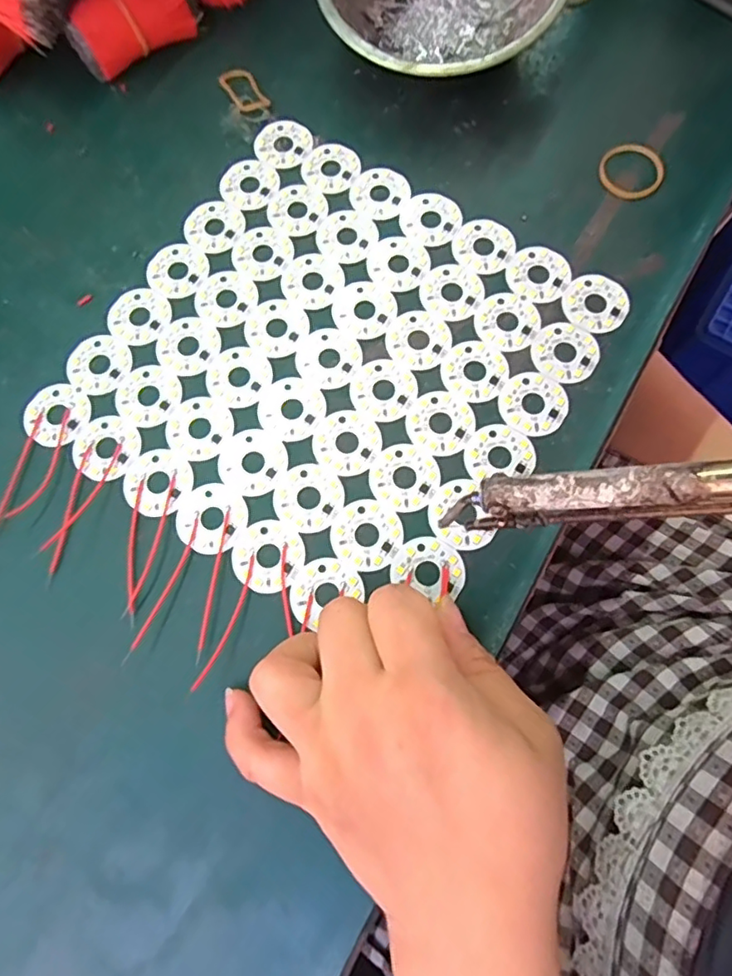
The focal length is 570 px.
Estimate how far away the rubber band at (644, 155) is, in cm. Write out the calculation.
Edge pixels: (598, 172), (665, 172)
Actual size ≈ 3.5 cm
Size in pixels = 665 − 598 = 67 px
Distance = focal length × actual size / size in pixels = 570 × 3.5 / 67 = 29.8 cm
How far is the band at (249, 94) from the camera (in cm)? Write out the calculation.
Edge pixels: (228, 70), (257, 113)
Actual size ≈ 2.9 cm
Size in pixels = √((257 − 228)² + (113 − 70)²) = 52 px
Distance = focal length × actual size / size in pixels = 570 × 2.9 / 52 = 31.8 cm
